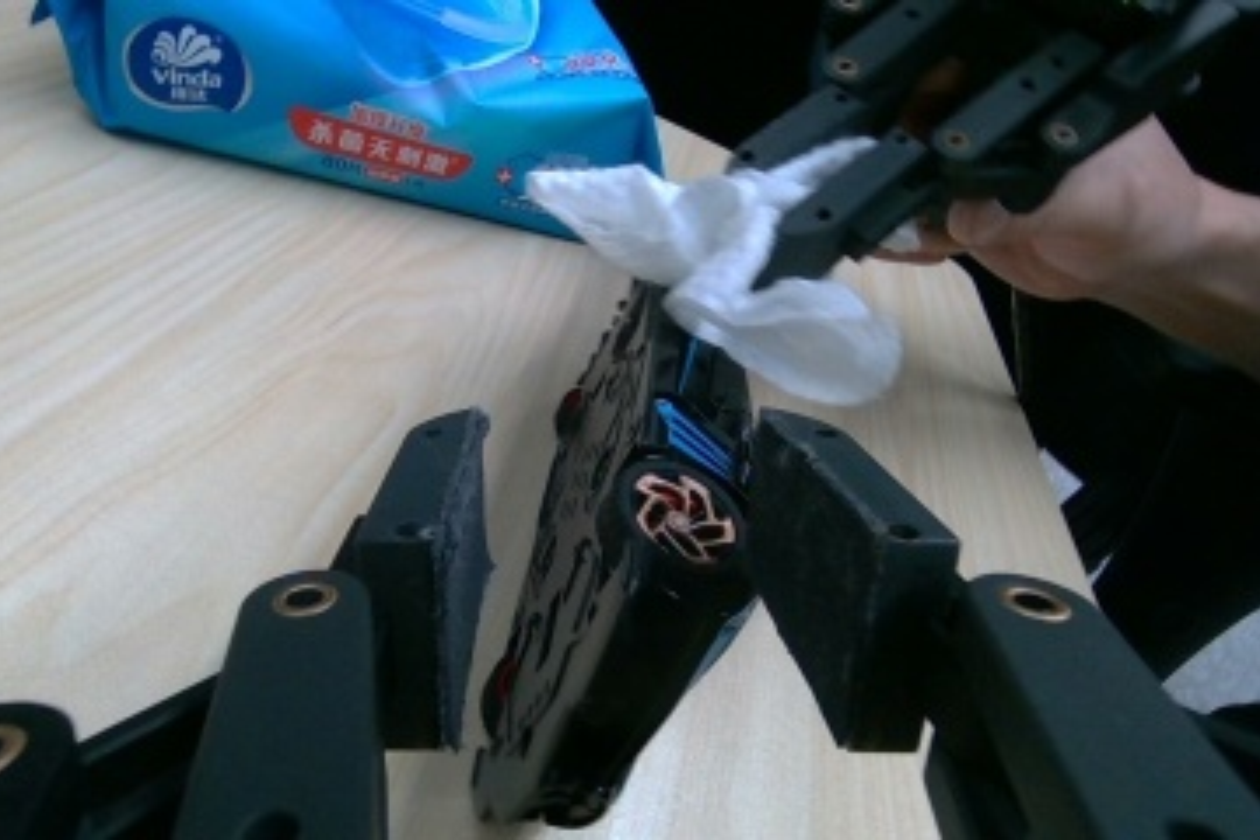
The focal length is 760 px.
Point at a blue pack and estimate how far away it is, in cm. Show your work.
Position in the image: (411, 99)
Edges: (99, 119), (652, 119)
Apparent span = 652 - 99 = 553 px
Real span ≈ 18.8 cm
Distance from the camera = focal length * real span / apparent span = 760 * 18.8 / 553 = 25.8 cm
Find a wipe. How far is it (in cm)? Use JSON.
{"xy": [684, 236], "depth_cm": 14.9}
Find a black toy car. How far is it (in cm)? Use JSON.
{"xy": [638, 593], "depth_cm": 7.9}
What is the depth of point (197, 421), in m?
0.178
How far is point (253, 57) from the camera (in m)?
0.233
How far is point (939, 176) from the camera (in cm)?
16.2
